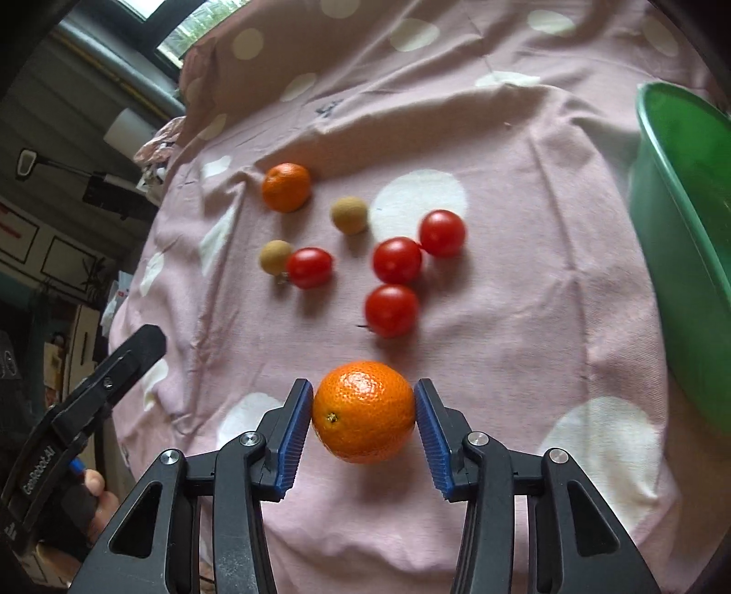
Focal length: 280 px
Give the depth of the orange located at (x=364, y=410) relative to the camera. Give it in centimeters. approximately 10 cm
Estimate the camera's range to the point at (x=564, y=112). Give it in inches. approximately 4 in
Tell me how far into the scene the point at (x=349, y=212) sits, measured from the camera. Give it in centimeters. approximately 18 cm
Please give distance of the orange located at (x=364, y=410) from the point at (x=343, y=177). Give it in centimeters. approximately 19 cm
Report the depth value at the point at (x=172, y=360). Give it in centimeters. approximately 25 cm
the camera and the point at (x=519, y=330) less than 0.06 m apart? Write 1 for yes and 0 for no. 0
